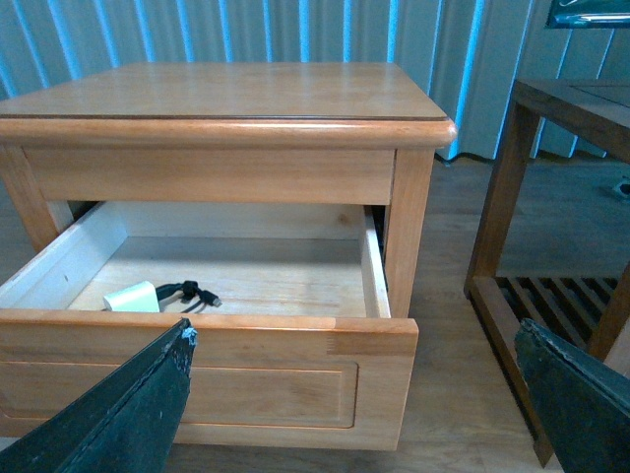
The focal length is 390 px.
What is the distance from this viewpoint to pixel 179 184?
40.4cm

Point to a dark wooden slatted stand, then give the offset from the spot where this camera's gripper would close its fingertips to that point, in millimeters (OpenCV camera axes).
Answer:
[494, 187], offset (340, -127, 658)

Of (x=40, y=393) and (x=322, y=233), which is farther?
(x=322, y=233)

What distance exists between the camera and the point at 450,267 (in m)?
1.02

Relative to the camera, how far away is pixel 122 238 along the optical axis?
55.5cm

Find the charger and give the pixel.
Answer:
(138,297)

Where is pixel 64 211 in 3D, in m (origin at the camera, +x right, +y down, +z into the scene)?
(-0.291, -0.035, 0.450)

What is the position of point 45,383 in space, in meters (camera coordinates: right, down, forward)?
(-0.212, 0.112, 0.305)

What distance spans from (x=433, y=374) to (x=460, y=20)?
1232 mm

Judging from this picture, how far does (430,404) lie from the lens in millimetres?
669

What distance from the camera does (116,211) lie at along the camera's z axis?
534 millimetres

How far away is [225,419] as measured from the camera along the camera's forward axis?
0.32m

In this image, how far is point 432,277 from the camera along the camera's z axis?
98.3 cm

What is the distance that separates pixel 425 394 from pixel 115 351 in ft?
1.84

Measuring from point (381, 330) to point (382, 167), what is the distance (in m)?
0.18

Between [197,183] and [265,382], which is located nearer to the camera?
[265,382]

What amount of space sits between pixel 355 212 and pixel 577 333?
0.52 meters

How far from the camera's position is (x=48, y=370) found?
297mm

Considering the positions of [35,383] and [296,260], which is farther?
[296,260]
